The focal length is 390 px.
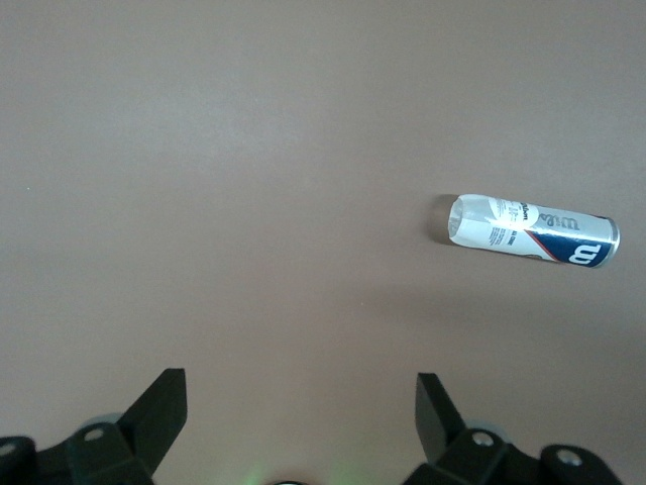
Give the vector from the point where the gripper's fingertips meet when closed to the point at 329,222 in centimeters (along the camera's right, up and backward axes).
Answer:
(1.6, 9.9, -44.0)

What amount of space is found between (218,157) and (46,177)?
0.27 m

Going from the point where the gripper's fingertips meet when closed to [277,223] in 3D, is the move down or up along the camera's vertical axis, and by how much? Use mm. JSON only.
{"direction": "up", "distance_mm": 98}

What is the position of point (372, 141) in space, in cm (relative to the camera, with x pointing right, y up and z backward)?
(7.0, 15.6, -58.2)

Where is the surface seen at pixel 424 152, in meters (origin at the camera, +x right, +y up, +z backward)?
(0.147, 0.141, -0.583)

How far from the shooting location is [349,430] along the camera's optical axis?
66.5 cm

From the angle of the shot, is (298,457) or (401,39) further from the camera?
(298,457)

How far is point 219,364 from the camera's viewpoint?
65.1 cm

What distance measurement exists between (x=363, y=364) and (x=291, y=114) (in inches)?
16.14

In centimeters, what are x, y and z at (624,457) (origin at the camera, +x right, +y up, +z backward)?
(50.6, -35.7, -66.1)

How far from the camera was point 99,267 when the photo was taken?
62.6cm

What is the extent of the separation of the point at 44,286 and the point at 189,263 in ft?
0.81

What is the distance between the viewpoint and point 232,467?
684 millimetres

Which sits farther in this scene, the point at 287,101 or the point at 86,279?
the point at 86,279

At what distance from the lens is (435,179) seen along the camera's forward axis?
0.59 m

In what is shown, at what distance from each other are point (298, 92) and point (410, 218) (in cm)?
25.1

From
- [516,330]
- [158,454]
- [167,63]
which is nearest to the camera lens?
[158,454]

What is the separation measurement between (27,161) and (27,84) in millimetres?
113

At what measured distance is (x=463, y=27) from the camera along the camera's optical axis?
0.55 meters

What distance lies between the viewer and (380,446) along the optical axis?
66.9 centimetres

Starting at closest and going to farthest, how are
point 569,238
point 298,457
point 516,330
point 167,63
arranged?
1. point 569,238
2. point 167,63
3. point 516,330
4. point 298,457

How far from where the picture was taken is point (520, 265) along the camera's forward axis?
60.9 cm

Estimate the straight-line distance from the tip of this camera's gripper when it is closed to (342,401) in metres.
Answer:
0.53

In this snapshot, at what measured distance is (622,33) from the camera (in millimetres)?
547

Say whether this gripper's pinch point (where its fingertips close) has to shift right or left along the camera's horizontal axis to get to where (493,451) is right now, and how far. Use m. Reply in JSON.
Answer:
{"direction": "right", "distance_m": 0.053}

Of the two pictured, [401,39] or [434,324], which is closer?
[401,39]

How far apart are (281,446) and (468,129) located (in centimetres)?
60.1
